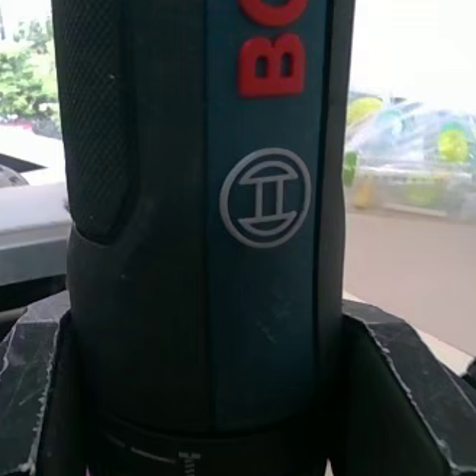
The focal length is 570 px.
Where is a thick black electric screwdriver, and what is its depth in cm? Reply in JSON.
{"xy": [203, 12], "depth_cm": 5.7}
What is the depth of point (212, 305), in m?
0.065
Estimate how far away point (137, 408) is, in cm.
7.3
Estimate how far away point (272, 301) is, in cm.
6.7
